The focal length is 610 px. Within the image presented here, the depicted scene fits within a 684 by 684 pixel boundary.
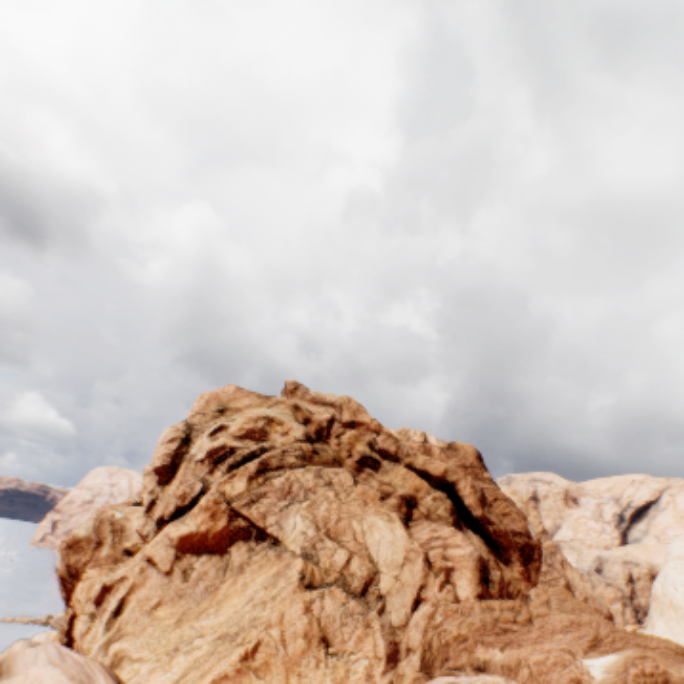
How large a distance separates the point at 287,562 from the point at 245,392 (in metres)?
16.0

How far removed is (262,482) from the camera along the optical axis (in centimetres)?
3881

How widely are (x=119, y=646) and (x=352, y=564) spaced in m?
13.9

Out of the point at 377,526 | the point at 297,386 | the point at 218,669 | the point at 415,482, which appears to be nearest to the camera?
the point at 218,669

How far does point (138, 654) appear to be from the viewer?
31445mm

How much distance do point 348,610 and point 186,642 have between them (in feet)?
30.1

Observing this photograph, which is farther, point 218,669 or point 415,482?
point 415,482

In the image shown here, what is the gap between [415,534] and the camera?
40.5 m

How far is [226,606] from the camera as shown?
33219mm

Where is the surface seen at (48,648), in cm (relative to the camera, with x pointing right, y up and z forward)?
(-255, -271, 504)

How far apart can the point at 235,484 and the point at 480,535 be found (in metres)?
20.4

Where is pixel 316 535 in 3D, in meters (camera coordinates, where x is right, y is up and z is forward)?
(-1.60, -12.43, 36.46)

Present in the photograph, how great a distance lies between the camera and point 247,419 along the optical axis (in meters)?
41.9

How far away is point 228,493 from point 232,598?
6.68 m

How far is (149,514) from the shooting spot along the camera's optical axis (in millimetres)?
41330

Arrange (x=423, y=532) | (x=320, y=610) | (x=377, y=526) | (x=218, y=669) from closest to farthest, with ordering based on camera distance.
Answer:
(x=218, y=669), (x=320, y=610), (x=377, y=526), (x=423, y=532)

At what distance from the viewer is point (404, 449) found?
153 feet

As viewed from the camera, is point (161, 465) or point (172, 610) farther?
point (161, 465)

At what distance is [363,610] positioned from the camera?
110 feet

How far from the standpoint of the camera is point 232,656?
29741 mm

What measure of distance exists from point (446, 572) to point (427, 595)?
2.74 metres

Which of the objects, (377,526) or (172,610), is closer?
(172,610)

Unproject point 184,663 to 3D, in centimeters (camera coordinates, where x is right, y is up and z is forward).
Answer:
(-843, -1742, 3041)
